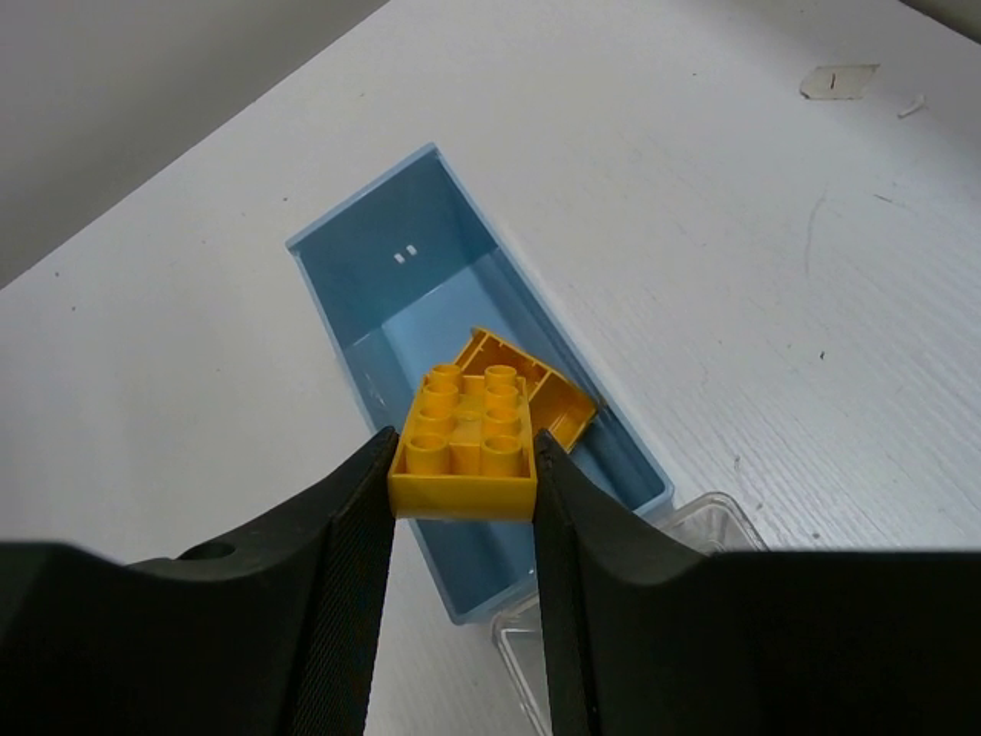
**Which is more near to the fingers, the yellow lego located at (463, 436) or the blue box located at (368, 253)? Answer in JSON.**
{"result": "yellow lego"}

